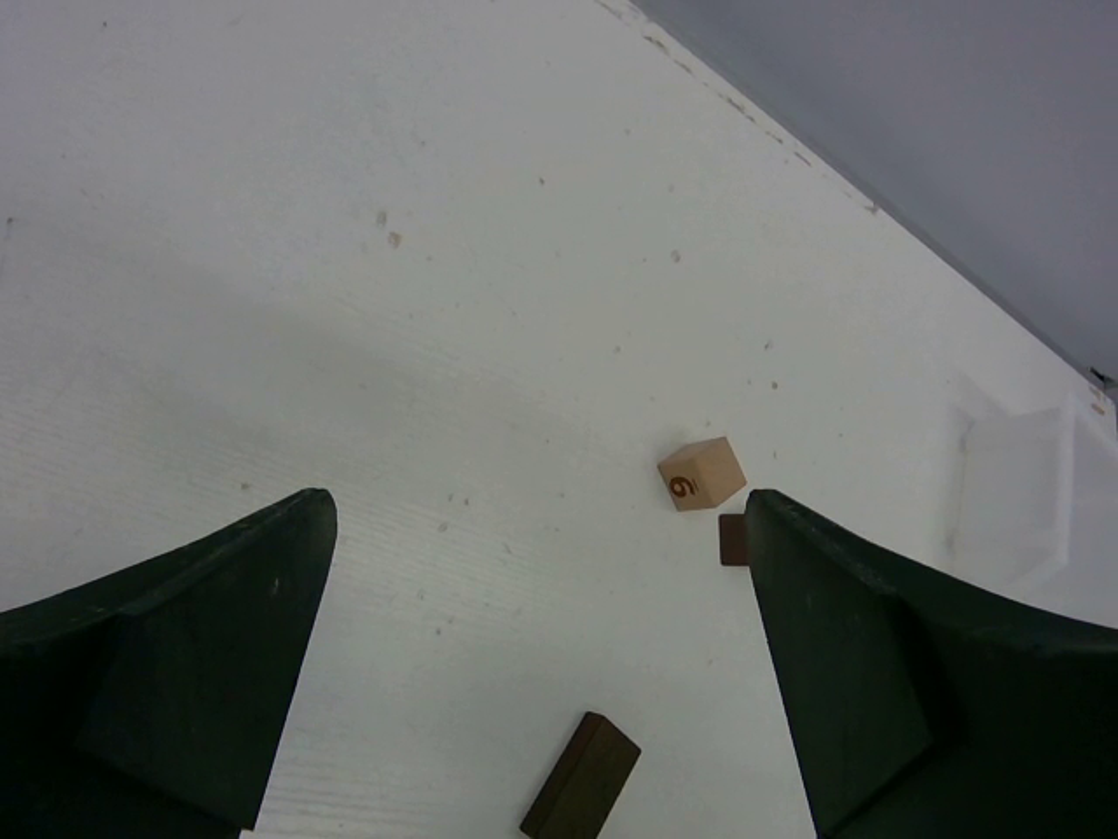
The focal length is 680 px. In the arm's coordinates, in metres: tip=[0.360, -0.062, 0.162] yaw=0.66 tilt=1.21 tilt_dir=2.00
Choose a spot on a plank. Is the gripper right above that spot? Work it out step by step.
Plank: at (580, 803)
Going straight down, the gripper lands at: (341, 585)
Offset right in the picture ≈ 0.113 m
Offset up in the picture ≈ -0.093 m
Picture right, in the arm's axes = (cos(yaw), sin(yaw)) = (cos(0.66), sin(0.66)) = (0.790, 0.613)
Picture up, in the arm's axes = (-sin(yaw), cos(yaw)) = (-0.613, 0.790)
Move = offset right × picture right + offset up × picture up = 0.113 × (0.790, 0.613) + (-0.093) × (-0.613, 0.790) = (0.146, -0.004) m
Goal = tip + move = (0.360, -0.062) + (0.146, -0.004) = (0.506, -0.066) m
Distance to move = √(0.146² + (-0.004)²) = 0.146 m
Lined up (within 0.02 m)? 0.146 ≥ 0.02, so no
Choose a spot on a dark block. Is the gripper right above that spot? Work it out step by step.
Dark block: at (732, 540)
Going straight down, the gripper lands at: (341, 585)
Offset right in the picture ≈ 0.222 m
Offset up in the picture ≈ 0.034 m
Picture right, in the arm's axes = (cos(yaw), sin(yaw)) = (cos(0.66), sin(0.66)) = (0.790, 0.613)
Picture up, in the arm's axes = (-sin(yaw), cos(yaw)) = (-0.613, 0.790)
Move = offset right × picture right + offset up × picture up = 0.222 × (0.790, 0.613) + 0.034 × (-0.613, 0.790) = (0.155, 0.163) m
Goal = tip + move = (0.360, -0.062) + (0.155, 0.163) = (0.515, 0.101) m
Distance to move = √(0.155² + 0.163²) = 0.225 m
Lined up (within 0.02 m)? 0.225 ≥ 0.02, so no
